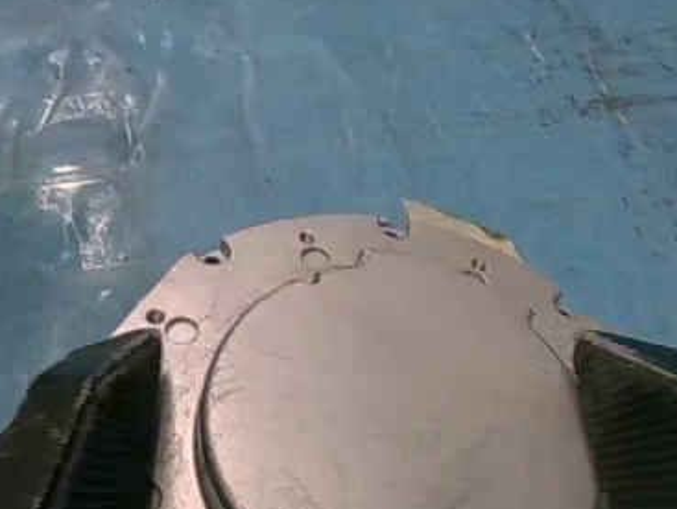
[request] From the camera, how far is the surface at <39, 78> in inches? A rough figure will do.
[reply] 8 inches
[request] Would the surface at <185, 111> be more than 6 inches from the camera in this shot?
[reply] Yep
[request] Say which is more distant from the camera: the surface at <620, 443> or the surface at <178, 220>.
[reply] The surface at <178, 220>
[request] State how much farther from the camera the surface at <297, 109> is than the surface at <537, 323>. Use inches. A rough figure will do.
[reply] 4 inches
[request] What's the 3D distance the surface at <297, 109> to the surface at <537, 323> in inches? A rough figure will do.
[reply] 5 inches
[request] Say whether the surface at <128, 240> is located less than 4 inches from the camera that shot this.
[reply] Nope
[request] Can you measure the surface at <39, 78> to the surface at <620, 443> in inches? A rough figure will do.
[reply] 7 inches
